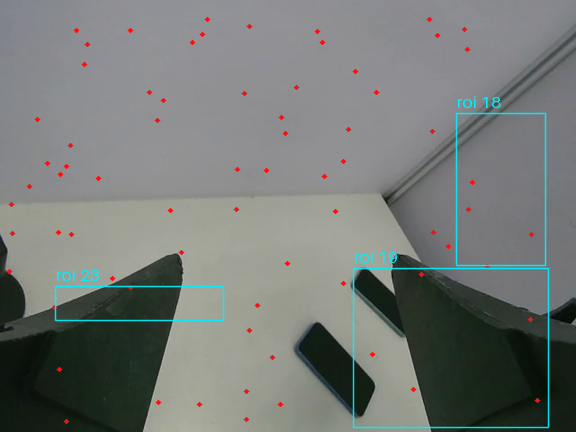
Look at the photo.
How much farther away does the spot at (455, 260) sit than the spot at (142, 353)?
729 millimeters
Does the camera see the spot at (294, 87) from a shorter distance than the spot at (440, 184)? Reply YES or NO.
YES
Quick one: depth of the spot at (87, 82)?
358 millimeters
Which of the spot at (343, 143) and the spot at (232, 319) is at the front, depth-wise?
The spot at (232, 319)
